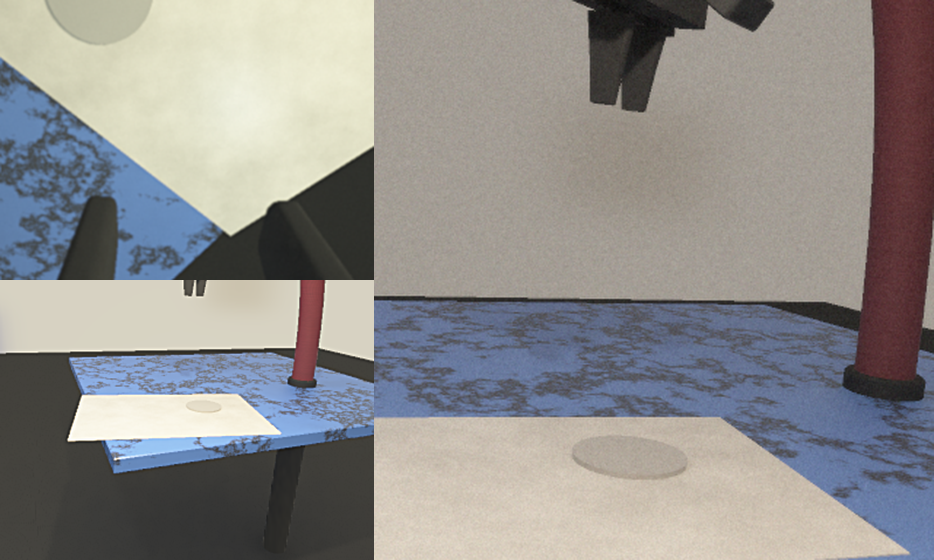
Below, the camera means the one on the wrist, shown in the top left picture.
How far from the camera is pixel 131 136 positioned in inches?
14.51

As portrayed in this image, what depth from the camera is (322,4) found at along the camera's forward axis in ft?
1.04

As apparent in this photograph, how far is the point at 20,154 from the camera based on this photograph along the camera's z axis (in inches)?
14.61

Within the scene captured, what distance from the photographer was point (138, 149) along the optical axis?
37.7 centimetres
